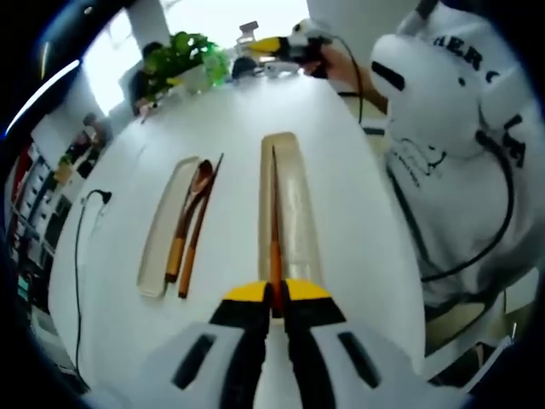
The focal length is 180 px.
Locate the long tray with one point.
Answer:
[298, 213]

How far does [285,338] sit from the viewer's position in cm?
12.1

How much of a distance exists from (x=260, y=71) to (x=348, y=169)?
0.696 meters

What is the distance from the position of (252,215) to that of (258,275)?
71mm

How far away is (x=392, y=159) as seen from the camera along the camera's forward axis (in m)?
0.211

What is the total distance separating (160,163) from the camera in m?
0.327

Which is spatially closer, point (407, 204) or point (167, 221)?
point (407, 204)

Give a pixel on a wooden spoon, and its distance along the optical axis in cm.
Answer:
(183, 220), 21.2 cm

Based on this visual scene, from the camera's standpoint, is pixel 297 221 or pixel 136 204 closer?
pixel 297 221

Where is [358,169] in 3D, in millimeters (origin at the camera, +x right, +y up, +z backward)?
(106, 43, -216)

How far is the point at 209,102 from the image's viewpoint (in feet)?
1.638

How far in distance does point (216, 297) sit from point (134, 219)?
0.738 feet

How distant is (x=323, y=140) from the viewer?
263 mm

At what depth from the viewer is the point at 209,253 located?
0.184m

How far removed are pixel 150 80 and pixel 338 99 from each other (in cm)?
88.1

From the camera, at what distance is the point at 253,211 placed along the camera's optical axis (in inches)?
8.12

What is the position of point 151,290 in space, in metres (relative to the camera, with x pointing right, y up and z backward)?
(-0.159, -0.111, -0.161)

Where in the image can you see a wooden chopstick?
[274, 230]

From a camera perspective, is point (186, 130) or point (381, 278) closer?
point (381, 278)

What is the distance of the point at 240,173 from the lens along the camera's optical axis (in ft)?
0.821
